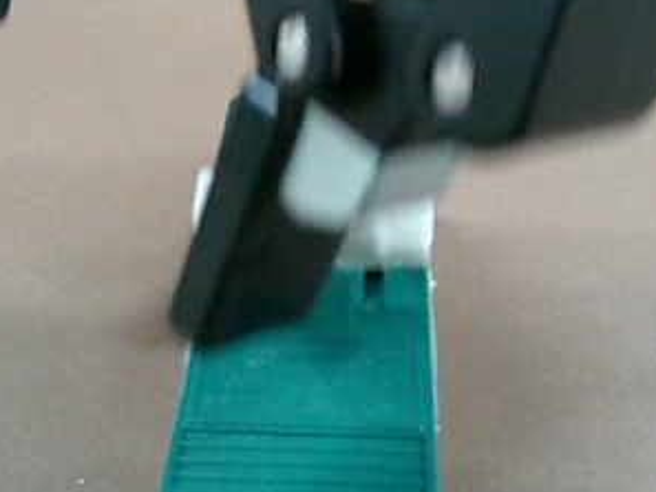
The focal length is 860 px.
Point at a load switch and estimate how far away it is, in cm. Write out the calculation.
Position in the image: (299, 484)
Endpoints: (168, 444), (438, 444)
Apparent size = 438 − 168 = 270 px
Real size ≈ 4.2 cm
Distance from the camera = focal length × real size ÷ apparent size = 860 × 4.2 ÷ 270 = 13.4 cm
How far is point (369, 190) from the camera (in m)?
0.12
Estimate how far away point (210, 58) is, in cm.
28.9
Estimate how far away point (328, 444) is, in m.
0.14
